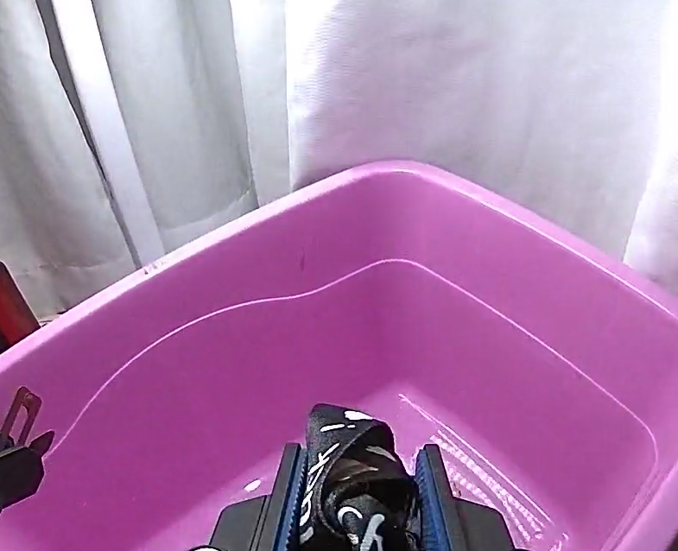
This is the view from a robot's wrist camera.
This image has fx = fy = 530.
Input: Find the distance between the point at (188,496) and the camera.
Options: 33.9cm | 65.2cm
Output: 33.9cm
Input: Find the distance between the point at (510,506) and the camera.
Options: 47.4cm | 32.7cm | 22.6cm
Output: 32.7cm
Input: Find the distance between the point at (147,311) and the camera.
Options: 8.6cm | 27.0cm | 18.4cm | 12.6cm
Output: 27.0cm
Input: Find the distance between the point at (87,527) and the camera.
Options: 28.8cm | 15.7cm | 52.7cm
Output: 28.8cm
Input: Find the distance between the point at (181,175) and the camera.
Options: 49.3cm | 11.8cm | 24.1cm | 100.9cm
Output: 49.3cm
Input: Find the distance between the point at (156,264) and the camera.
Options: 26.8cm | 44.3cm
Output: 26.8cm
